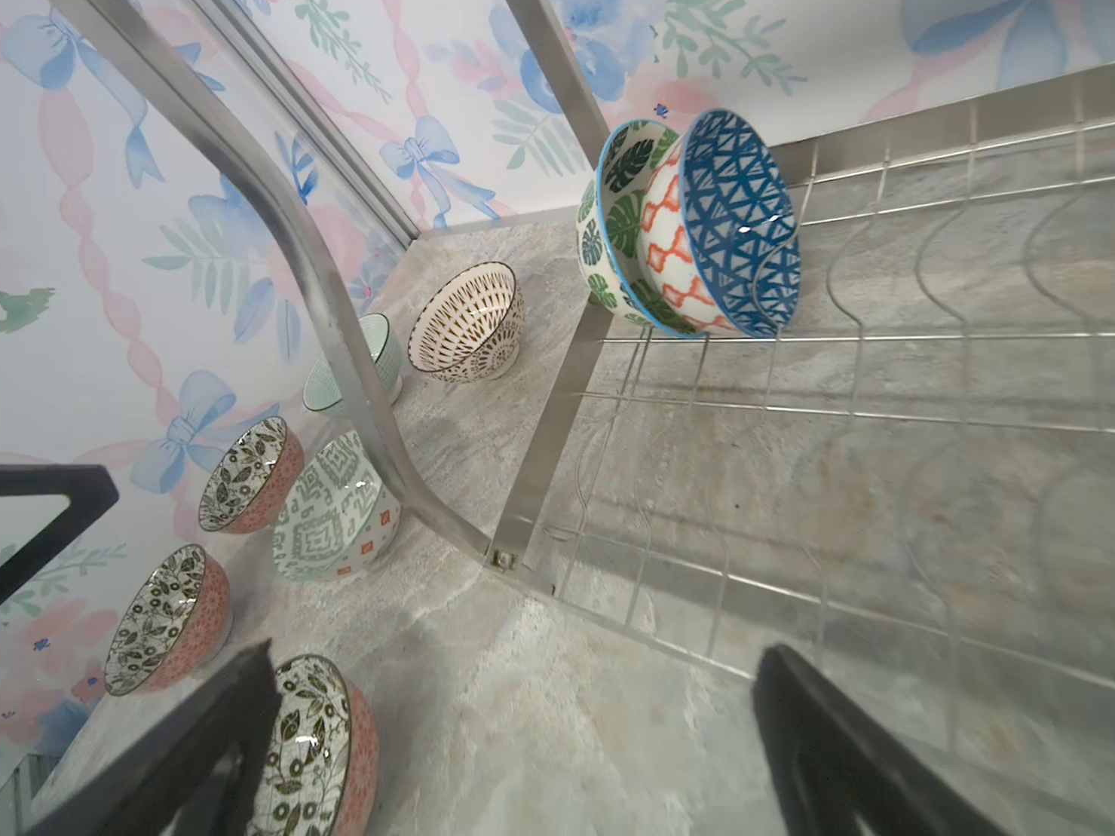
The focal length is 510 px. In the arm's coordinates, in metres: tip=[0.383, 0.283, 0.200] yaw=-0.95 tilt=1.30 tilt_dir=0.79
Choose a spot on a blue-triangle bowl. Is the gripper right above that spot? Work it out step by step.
Blue-triangle bowl: at (733, 220)
Going straight down, the gripper lands at: (750, 806)
Error right in the image ≈ 0.093 m (as if seen from straight overhead; perspective puts the point's pixel left of the landing spot)
Error up in the image ≈ 0.262 m
Image right, in the arm's axes = (cos(yaw), sin(yaw)) = (cos(-0.95), sin(-0.95)) = (0.582, -0.813)
Image up, in the arm's axes = (-sin(yaw), cos(yaw)) = (0.813, 0.582)
Move = error right × image right + error up × image up = 0.093 × (0.582, -0.813) + 0.262 × (0.813, 0.582) = (0.267, 0.077) m
Target = tip + move = (0.383, 0.283) + (0.267, 0.077) = (0.650, 0.360) m
Distance to move = √(0.267² + 0.077²) = 0.278 m
Lined up (within 0.02 m)? 0.278 ≥ 0.02, so no
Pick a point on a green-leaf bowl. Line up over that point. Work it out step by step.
Green-leaf bowl: at (614, 197)
Going straight down, the gripper lands at: (750, 806)
Error right in the image ≈ 0.036 m (as if seen from straight overhead; perspective puts the point's pixel left of the landing spot)
Error up in the image ≈ 0.237 m
Image right, in the arm's axes = (cos(yaw), sin(yaw)) = (cos(-0.95), sin(-0.95)) = (0.582, -0.813)
Image up, in the arm's axes = (-sin(yaw), cos(yaw)) = (0.813, 0.582)
Move = error right × image right + error up × image up = 0.036 × (0.582, -0.813) + 0.237 × (0.813, 0.582) = (0.214, 0.109) m
Target = tip + move = (0.383, 0.283) + (0.214, 0.109) = (0.597, 0.392) m
Distance to move = √(0.214² + 0.109²) = 0.240 m
Lined up before the move (within 0.02 m)? 0.240 ≥ 0.02, so no
